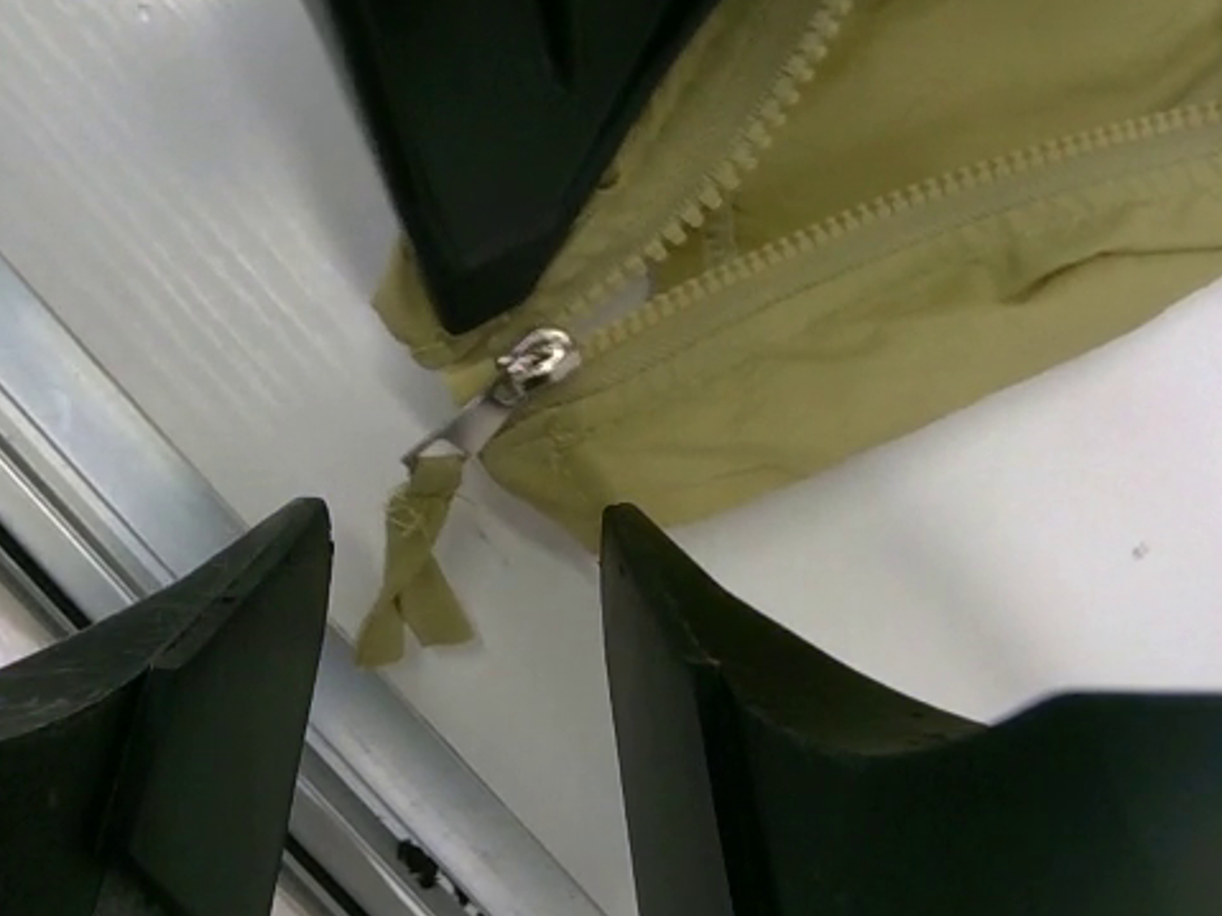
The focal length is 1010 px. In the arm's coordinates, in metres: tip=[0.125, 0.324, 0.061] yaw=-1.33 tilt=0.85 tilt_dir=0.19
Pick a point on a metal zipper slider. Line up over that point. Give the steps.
Metal zipper slider: pixel (542, 361)
Where the gripper would land: (456, 489)
Offset right in the image ≈ 0.012 m
Offset up in the image ≈ 0.025 m
Image right, in the arm's axes = (cos(yaw), sin(yaw)) = (cos(-1.33), sin(-1.33)) = (0.238, -0.971)
Image up, in the arm's axes = (-sin(yaw), cos(yaw)) = (0.971, 0.238)
Move = offset right × image right + offset up × image up = 0.012 × (0.238, -0.971) + 0.025 × (0.971, 0.238) = (0.027, -0.006) m
New position = tip + move = (0.125, 0.324) + (0.027, -0.006) = (0.152, 0.318) m
Length of the move = √(0.027² + (-0.006)²) = 0.028 m
Lined up already (within 0.02 m)? 0.028 ≥ 0.02, so no
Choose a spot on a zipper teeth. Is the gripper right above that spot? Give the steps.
Zipper teeth: pixel (723, 177)
Where the gripper would land: (456, 489)
Offset right in the image ≈ 0.039 m
Offset up in the image ≈ 0.052 m
Image right, in the arm's axes = (cos(yaw), sin(yaw)) = (cos(-1.33), sin(-1.33)) = (0.238, -0.971)
Image up, in the arm's axes = (-sin(yaw), cos(yaw)) = (0.971, 0.238)
Move = offset right × image right + offset up × image up = 0.039 × (0.238, -0.971) + 0.052 × (0.971, 0.238) = (0.060, -0.025) m
New position = tip + move = (0.125, 0.324) + (0.060, -0.025) = (0.185, 0.299) m
Length of the move = √(0.060² + (-0.025)²) = 0.065 m
Lined up (within 0.02 m)? 0.065 ≥ 0.02, so no
